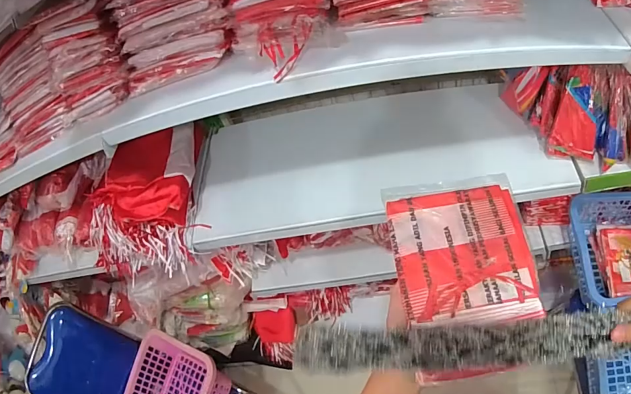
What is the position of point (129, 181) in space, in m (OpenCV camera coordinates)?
(-0.433, -0.038, 0.859)

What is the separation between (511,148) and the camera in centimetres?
83.0

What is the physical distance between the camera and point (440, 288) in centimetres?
37.3

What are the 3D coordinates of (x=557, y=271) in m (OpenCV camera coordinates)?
(0.842, 0.266, 1.233)

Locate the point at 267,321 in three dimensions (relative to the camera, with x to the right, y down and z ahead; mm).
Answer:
(-191, 438, 1431)

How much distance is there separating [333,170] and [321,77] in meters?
0.433

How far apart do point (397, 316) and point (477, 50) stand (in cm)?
37.7

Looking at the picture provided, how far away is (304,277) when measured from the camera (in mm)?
1203

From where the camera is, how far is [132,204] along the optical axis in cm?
83.7

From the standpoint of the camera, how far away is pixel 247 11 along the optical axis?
57.9cm

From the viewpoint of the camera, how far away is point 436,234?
40.2 cm

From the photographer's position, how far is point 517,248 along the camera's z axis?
1.228 ft

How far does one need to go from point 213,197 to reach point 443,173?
1.806 feet

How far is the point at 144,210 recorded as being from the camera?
844 mm

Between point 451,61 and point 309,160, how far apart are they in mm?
539

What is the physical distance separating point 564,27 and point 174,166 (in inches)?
31.56

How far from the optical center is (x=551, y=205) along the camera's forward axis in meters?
0.953

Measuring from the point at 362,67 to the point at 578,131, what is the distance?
50.0 cm
